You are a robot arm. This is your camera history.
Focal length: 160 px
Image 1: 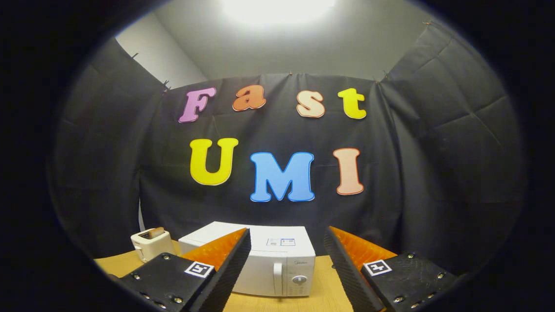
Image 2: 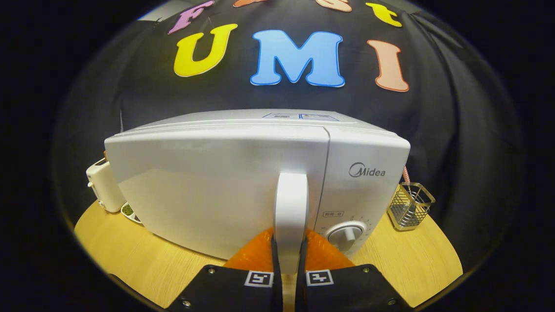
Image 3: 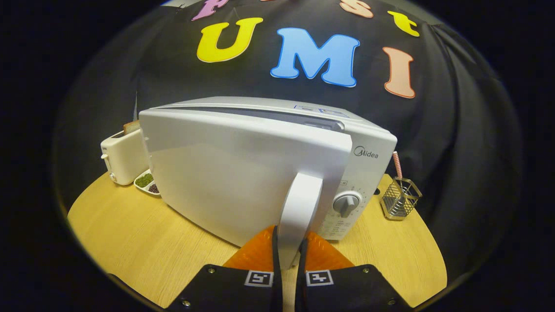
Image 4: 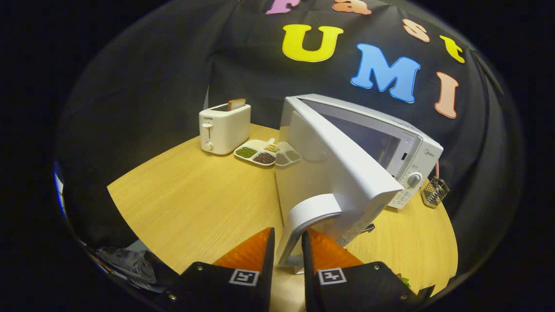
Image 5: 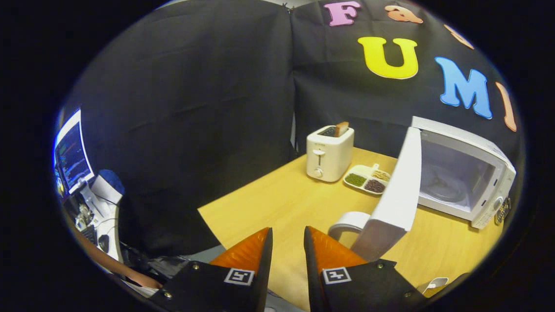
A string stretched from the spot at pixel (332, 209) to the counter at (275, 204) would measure 16 centimeters.
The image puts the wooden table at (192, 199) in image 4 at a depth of 34 centimeters.
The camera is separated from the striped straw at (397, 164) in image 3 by 34 centimeters.
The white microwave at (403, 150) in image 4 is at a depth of 29 centimeters.
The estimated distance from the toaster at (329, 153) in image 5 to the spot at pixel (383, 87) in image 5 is 54 centimeters.
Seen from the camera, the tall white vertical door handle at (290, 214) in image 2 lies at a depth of 10 centimeters.
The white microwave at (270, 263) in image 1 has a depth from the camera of 31 centimeters.
